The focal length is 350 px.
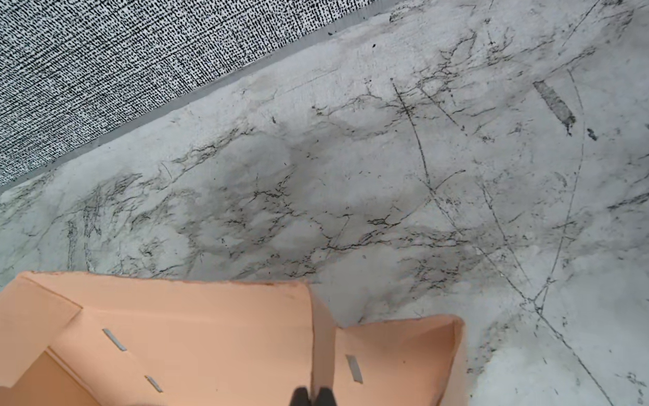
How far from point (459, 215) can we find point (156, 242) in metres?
0.285

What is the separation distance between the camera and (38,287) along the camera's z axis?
0.545 feet

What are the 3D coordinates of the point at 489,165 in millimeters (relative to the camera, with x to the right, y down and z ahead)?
(121, -25, 259)

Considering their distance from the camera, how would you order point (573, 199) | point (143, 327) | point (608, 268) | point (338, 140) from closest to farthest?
point (143, 327), point (608, 268), point (573, 199), point (338, 140)

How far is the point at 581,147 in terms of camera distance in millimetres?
241

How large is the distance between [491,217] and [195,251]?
0.255 meters

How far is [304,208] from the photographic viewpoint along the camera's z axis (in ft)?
0.990

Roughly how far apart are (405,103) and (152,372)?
259 mm

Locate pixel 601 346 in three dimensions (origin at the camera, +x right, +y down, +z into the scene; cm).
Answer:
(15.7, 7.6, 19.8)

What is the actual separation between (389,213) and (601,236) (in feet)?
0.437

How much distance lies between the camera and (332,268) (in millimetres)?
273

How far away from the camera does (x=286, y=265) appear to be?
0.945ft

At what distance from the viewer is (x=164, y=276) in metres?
0.330

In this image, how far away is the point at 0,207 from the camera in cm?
46.3

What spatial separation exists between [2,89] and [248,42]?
283mm

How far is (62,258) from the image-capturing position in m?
0.386

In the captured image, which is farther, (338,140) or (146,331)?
(338,140)

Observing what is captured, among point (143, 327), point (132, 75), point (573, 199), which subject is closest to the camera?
point (143, 327)

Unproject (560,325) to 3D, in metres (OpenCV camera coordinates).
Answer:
(0.141, 0.068, 0.209)

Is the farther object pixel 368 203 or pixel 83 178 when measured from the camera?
pixel 83 178

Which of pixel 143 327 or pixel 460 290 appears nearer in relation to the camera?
pixel 143 327

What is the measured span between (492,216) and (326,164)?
0.139 metres

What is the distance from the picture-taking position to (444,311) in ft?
0.764
